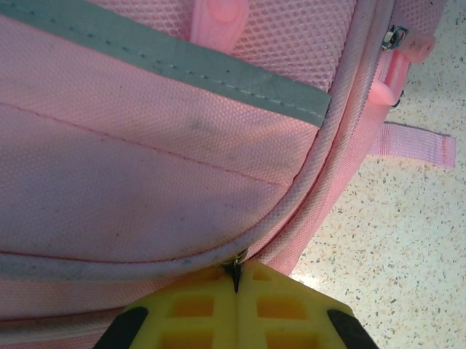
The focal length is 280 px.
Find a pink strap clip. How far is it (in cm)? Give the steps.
Pixel: (219, 19)
Edges: (193, 21), (244, 27)
Size in the image = √((244 - 193)² + (27 - 21)²) = 51 px
Real size ≈ 1.2 cm
Depth = focal length × real size / size in the image = 280 × 1.2 / 51 = 6.6 cm
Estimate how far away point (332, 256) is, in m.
0.208
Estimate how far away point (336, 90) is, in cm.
8.5
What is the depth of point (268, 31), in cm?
7.1
